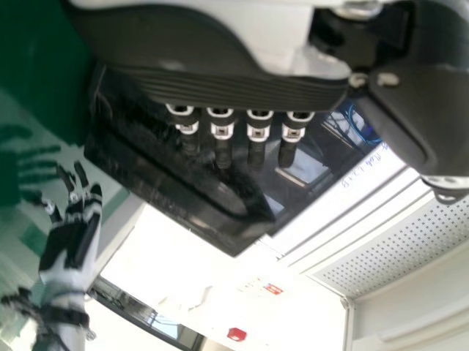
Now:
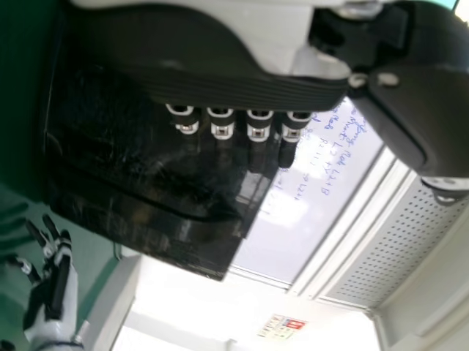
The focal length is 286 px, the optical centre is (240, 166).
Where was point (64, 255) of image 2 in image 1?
[94, 213]
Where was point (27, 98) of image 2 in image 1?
[82, 46]
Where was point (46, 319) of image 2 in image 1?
[65, 267]
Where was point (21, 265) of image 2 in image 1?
[45, 205]
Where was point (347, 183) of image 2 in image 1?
[368, 182]
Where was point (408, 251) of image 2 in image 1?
[400, 260]
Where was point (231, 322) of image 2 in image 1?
[218, 271]
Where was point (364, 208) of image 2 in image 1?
[375, 210]
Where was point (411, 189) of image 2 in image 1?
[424, 207]
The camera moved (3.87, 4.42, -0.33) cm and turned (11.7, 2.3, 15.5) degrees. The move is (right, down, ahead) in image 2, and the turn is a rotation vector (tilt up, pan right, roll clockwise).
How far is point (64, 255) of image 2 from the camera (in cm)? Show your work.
In image 1: (94, 213)
Lens distortion: too large to triangulate
Depth by eye ≈ 22.9 cm
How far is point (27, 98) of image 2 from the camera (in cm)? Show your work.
In image 1: (82, 46)
Lens distortion: too large to triangulate
Depth by eye ≈ 21.3 cm
